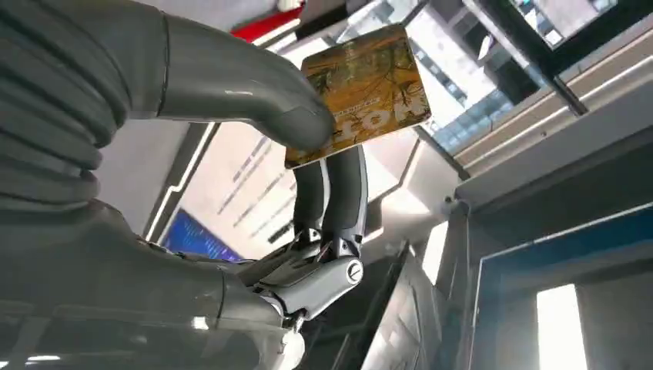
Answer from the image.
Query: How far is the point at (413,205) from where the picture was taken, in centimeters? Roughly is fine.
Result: 332cm.
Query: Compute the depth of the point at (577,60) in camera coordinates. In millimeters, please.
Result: 2509mm.
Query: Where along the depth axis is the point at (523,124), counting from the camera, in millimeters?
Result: 3577mm.
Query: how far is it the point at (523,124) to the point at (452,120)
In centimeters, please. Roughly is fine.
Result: 73cm.
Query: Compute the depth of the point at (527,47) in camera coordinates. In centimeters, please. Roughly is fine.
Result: 268cm.
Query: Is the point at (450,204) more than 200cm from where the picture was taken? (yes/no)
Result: Yes.
